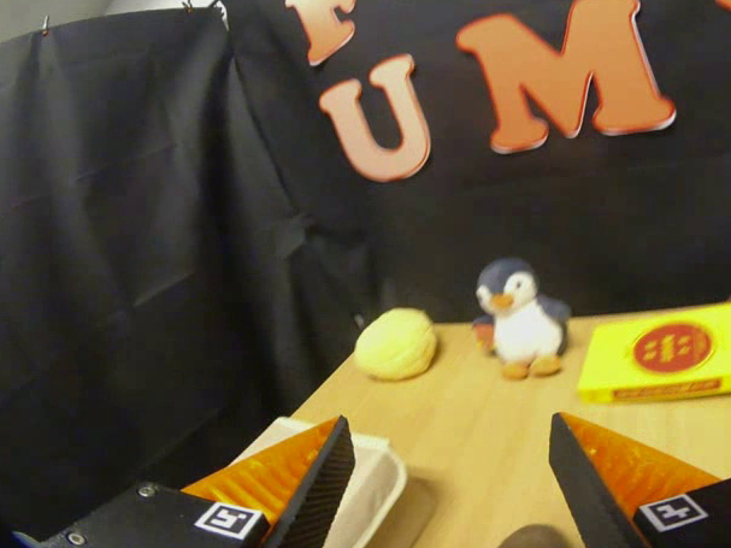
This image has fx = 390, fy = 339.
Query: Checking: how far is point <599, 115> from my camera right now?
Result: approx. 0.599 metres
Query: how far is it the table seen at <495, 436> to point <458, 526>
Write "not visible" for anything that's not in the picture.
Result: approx. 0.170 metres
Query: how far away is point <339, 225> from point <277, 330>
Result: approx. 0.442 metres
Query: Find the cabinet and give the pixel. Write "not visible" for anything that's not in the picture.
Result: not visible
